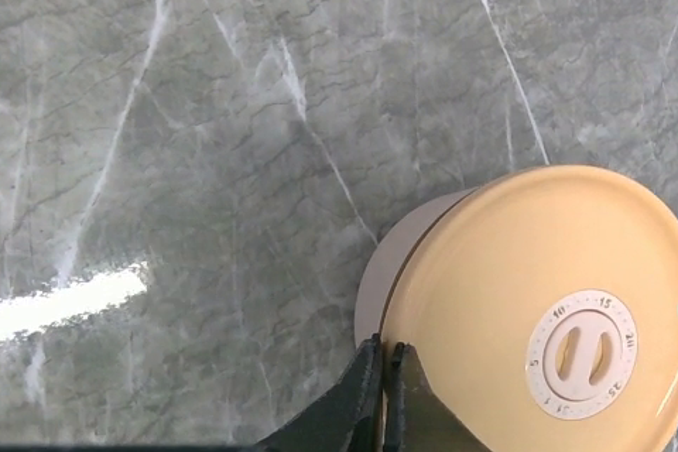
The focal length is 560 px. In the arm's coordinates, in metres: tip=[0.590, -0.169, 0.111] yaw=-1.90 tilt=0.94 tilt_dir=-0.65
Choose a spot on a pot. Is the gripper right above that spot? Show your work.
Pot: at (389, 250)
Going straight down, the gripper lands at: (317, 328)
Gap right in the picture ≈ 0.024 m
Gap up in the picture ≈ 0.032 m
Picture right, in the arm's axes = (cos(yaw), sin(yaw)) = (cos(-1.90), sin(-1.90)) = (-0.323, -0.946)
Picture up, in the arm's axes = (-sin(yaw), cos(yaw)) = (0.946, -0.323)
Move = gap right × picture right + gap up × picture up = 0.024 × (-0.323, -0.946) + 0.032 × (0.946, -0.323) = (0.023, -0.033) m
Target = tip + move = (0.590, -0.169) + (0.023, -0.033) = (0.613, -0.202) m
Distance to move = √(0.023² + (-0.033)²) = 0.040 m
Lined up (within 0.02 m)? 0.040 ≥ 0.02, so no
